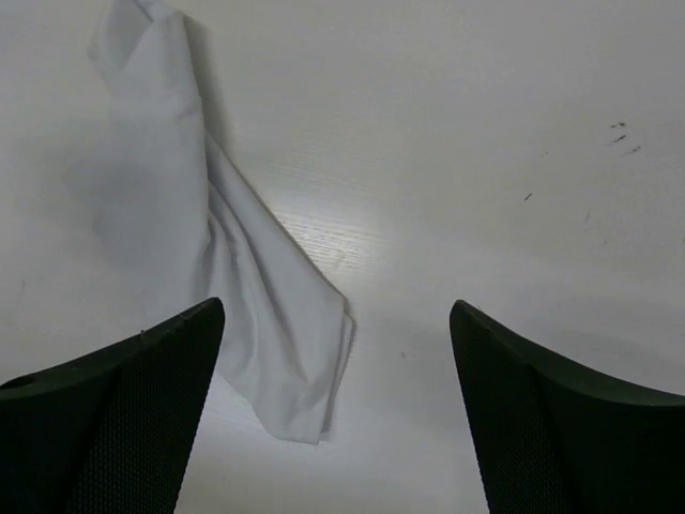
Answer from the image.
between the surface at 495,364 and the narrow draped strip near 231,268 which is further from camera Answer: The narrow draped strip near 231,268.
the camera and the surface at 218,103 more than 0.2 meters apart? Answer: Yes.
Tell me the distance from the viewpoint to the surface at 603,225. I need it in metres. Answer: 0.319 meters.
